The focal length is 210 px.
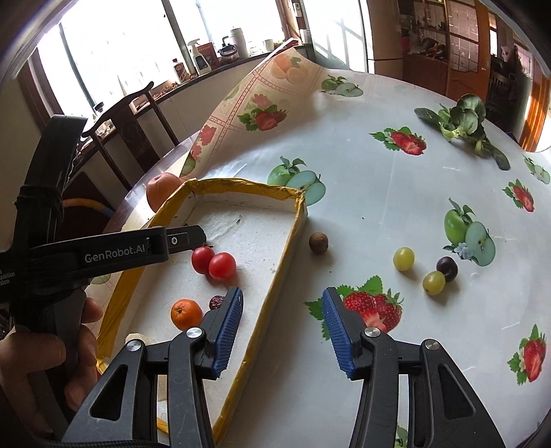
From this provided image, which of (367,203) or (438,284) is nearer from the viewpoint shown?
(438,284)

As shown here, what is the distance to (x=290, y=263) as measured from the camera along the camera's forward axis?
0.228 metres

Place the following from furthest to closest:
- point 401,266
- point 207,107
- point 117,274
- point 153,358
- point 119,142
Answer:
1. point 207,107
2. point 119,142
3. point 117,274
4. point 401,266
5. point 153,358

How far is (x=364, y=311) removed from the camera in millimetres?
183

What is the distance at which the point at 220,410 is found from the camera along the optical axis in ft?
0.474

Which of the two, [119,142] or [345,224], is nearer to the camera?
[345,224]

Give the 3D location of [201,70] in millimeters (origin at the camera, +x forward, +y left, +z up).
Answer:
(907, 478, 996)

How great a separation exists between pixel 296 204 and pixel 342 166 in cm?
10.1

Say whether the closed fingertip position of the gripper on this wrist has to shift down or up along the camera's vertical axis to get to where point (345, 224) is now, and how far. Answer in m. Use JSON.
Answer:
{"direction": "up", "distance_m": 0.051}

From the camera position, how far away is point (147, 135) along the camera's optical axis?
89.3 cm

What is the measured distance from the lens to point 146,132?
87.7 cm

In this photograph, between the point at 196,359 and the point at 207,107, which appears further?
the point at 207,107

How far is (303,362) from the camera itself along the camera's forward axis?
0.551 feet

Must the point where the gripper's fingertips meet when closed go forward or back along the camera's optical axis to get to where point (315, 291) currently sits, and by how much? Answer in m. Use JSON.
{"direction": "forward", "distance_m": 0.077}

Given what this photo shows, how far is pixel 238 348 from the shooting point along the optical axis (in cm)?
18.2

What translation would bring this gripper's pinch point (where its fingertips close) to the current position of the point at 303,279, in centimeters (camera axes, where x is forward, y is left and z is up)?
(8.7, -2.2, -0.8)

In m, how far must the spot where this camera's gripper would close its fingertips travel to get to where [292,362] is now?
0.088

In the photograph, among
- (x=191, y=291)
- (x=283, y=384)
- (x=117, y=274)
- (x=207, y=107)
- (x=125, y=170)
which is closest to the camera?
(x=283, y=384)

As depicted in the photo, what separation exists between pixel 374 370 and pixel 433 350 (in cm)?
2.9

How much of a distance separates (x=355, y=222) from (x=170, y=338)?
0.254 metres

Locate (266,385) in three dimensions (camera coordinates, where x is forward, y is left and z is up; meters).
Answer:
(0.159, 0.014, -0.136)

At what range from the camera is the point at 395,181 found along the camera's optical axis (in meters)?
0.244

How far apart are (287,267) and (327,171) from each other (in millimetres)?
154

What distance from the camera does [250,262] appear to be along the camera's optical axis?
23.8 cm

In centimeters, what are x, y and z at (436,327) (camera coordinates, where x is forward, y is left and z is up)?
(15.3, -15.2, -8.9)

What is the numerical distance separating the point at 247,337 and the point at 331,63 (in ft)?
5.711

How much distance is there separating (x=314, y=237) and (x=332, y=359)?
4.84 inches
